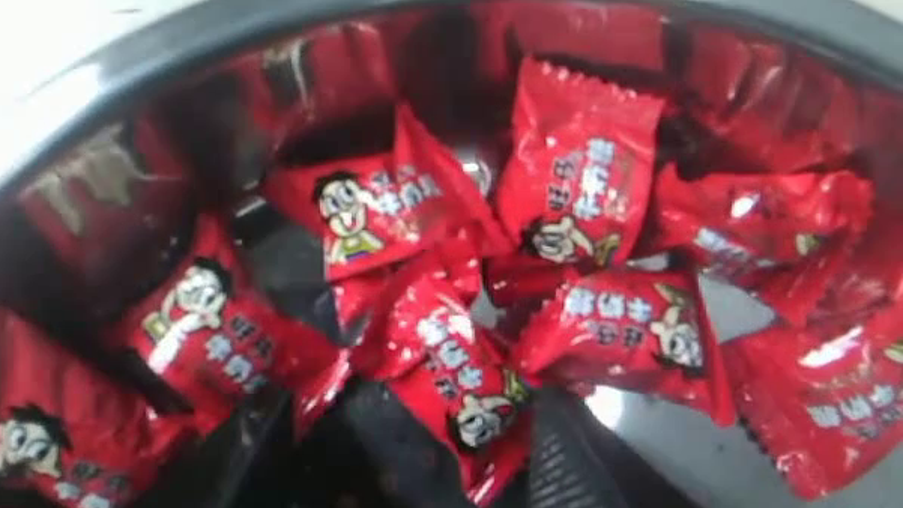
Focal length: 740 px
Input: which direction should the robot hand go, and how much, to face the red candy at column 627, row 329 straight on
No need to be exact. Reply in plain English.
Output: You'd go 3 cm right and 2 cm up.
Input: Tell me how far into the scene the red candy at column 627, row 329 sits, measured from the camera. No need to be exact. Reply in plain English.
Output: Depth: 12 cm.
